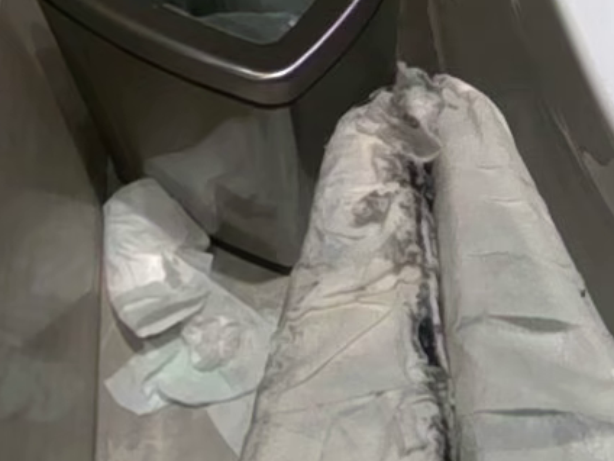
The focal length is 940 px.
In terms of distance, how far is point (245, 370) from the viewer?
0.748 metres

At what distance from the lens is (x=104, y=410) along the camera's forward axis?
2.424ft

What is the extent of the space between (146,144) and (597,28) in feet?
1.259

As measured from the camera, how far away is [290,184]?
65.9 centimetres

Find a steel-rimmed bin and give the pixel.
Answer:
[216, 13]

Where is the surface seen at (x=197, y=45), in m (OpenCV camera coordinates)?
(-0.063, -0.110, 0.553)

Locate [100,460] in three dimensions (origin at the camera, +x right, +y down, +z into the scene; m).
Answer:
(-0.153, 0.169, 0.725)

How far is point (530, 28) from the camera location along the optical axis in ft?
1.452

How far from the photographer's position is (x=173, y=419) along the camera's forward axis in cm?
73.5

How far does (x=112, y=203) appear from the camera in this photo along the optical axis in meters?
0.800

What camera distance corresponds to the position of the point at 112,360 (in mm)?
754

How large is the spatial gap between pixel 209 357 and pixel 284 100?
10.58 inches

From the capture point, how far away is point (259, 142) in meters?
0.611
